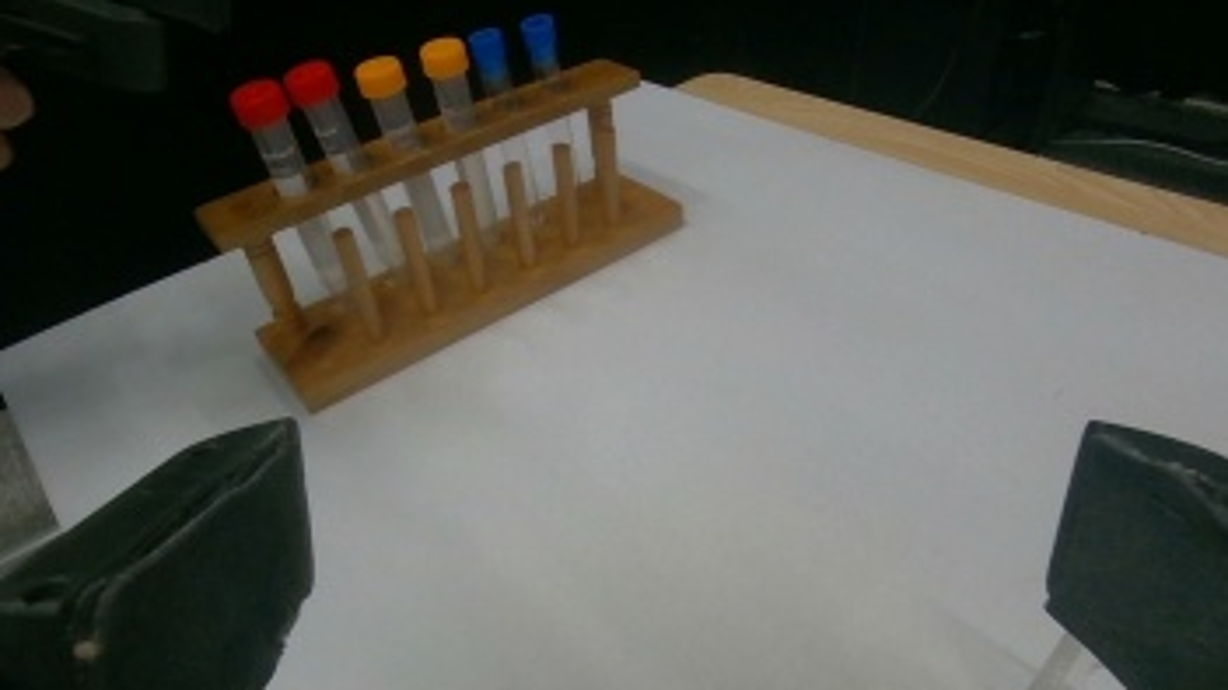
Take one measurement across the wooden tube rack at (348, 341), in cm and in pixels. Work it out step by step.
Actual size ≈ 20.1 cm
Opposite edges: (269, 303), (620, 173)
Apparent size = √((620 − 269)² + (303 − 173)²) = 374 px
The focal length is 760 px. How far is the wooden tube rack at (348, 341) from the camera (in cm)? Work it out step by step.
Distance = focal length × actual size / apparent size = 760 × 20.1 / 374 = 40.8 cm
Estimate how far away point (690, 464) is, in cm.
31.5
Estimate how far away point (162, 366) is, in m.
0.401
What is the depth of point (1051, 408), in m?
0.318
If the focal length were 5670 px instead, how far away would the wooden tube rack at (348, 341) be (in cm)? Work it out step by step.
Distance = focal length × actual size / apparent size = 5670 × 20.1 / 374 = 304.7 cm
